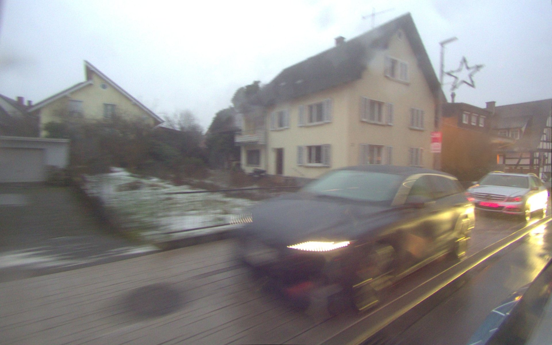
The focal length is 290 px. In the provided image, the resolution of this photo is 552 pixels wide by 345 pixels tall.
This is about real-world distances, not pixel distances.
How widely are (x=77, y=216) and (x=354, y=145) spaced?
1252 centimetres

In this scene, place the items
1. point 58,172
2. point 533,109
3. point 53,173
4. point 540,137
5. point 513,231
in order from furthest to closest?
point 533,109, point 540,137, point 53,173, point 58,172, point 513,231

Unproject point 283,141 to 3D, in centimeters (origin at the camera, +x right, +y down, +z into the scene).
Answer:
(79, -186, 1991)

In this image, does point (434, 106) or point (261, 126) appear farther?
point (261, 126)

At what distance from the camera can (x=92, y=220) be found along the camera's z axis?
29.0 ft

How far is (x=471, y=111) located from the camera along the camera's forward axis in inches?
900

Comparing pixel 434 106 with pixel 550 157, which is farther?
pixel 550 157

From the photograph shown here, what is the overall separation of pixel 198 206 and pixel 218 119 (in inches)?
922

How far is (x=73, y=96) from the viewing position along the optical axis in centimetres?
3422

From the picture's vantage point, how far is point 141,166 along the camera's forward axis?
22.6 metres

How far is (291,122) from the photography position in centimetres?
1919

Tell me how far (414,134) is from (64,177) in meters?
21.6

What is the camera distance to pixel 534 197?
891cm

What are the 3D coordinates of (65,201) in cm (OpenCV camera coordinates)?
(-866, 129, 1194)

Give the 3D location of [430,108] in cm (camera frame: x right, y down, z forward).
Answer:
(1070, -396, 1931)

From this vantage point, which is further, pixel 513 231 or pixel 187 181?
pixel 187 181

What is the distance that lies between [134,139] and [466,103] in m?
26.4

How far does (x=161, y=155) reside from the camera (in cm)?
2528

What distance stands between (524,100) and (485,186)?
31.5m

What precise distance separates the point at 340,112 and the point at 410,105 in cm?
571

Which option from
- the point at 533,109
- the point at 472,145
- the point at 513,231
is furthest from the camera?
the point at 533,109

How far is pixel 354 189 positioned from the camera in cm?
527

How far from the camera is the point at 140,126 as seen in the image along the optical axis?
22.1 meters
